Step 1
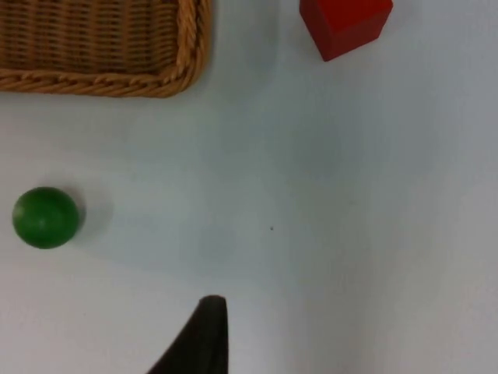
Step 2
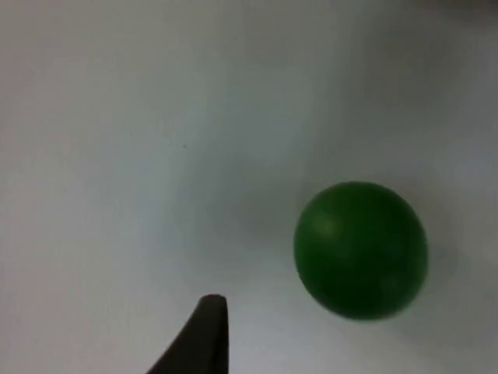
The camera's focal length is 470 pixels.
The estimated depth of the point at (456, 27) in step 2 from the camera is 7.1 inches.
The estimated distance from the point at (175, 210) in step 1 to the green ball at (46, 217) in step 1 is 3.5 inches.
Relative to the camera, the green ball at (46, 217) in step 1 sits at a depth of 12.6 inches.
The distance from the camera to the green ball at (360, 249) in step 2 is 5.5 inches.
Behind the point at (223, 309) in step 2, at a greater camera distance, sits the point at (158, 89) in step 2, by 3.0 inches.
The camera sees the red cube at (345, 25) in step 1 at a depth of 13.0 inches.
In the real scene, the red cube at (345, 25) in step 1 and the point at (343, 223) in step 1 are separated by 5.5 inches, point to point.
